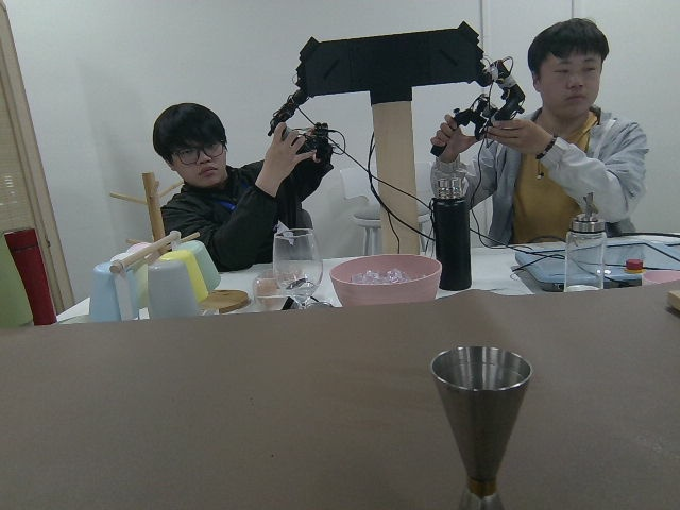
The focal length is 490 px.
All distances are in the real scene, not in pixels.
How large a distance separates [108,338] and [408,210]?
786 millimetres

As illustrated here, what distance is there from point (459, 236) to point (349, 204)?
1.587 meters

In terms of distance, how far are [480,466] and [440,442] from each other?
13.4 cm

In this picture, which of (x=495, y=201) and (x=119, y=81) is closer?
(x=495, y=201)

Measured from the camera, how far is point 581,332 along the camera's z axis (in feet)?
1.742

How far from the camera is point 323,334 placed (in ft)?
1.937

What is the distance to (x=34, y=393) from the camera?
0.504 metres

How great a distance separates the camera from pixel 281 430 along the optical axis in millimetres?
402

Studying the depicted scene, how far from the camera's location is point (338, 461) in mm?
358

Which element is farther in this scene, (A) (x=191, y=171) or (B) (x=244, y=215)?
(A) (x=191, y=171)

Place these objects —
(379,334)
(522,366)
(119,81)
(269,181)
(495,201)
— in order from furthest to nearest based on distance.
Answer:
(119,81) → (495,201) → (269,181) → (379,334) → (522,366)

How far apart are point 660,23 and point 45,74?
9.872 feet

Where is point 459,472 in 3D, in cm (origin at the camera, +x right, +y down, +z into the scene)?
(8.1, 14.6, 33.6)

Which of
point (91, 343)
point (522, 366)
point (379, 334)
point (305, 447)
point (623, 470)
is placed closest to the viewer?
point (522, 366)

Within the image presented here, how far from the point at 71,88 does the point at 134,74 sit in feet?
1.088

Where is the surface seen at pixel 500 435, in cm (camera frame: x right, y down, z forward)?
(7.5, 8.3, 23.1)

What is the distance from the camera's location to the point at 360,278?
900 millimetres

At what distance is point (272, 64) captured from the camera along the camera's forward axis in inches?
95.62

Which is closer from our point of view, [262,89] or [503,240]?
[503,240]

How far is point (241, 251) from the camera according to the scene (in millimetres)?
1310

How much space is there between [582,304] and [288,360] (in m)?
0.366

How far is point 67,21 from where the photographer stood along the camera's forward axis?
7.845 ft

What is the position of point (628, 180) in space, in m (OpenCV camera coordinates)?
(0.730, -0.197, 1.250)
